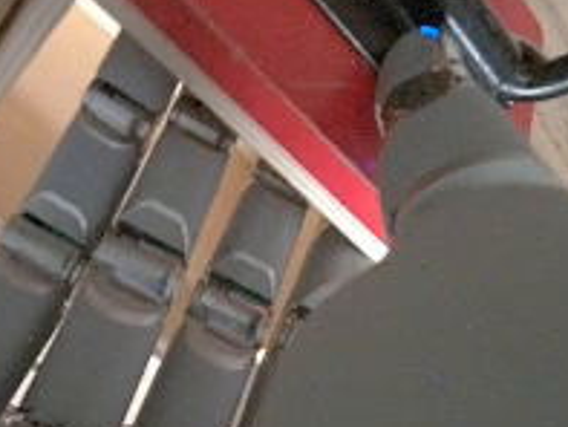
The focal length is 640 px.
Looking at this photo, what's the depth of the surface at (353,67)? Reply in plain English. The surface at (353,67) has a depth from the camera of 12.9 cm.
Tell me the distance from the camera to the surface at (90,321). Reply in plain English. Along the camera's viewing axis, the surface at (90,321) is 10.1 cm out.
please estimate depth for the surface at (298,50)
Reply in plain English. The depth of the surface at (298,50) is 12.2 cm.
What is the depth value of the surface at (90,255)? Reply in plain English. The z-distance from the camera to the surface at (90,255) is 10.6 cm.
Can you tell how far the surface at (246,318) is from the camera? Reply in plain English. The surface at (246,318) has a depth from the camera of 11.8 cm.
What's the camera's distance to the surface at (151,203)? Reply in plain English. The estimated depth of the surface at (151,203) from the camera is 11.3 cm.
